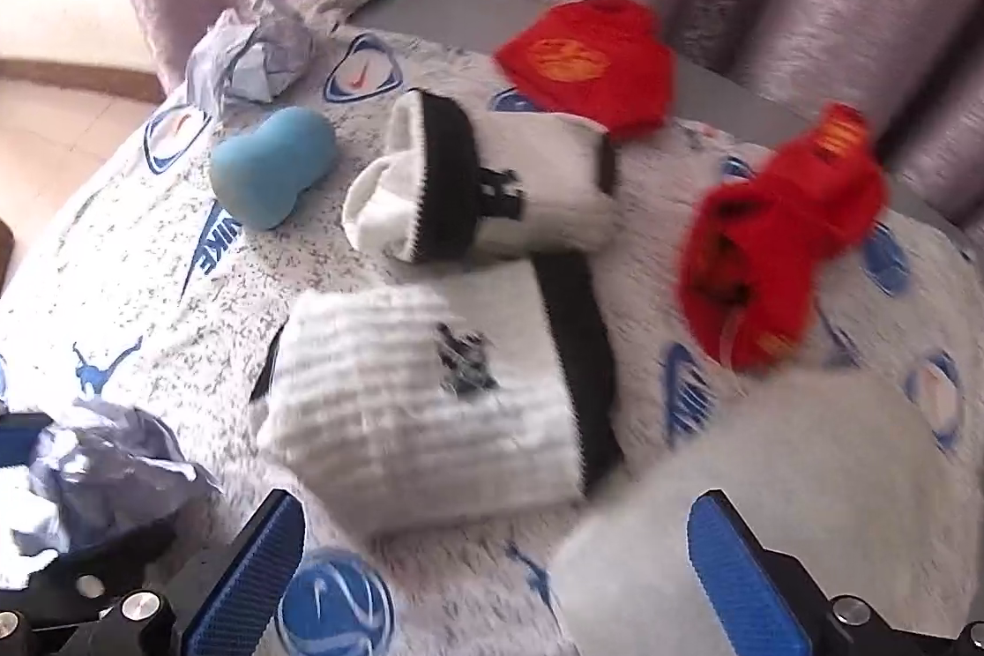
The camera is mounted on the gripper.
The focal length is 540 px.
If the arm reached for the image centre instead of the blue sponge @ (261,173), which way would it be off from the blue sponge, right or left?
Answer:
right
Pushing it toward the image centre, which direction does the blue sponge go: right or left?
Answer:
right
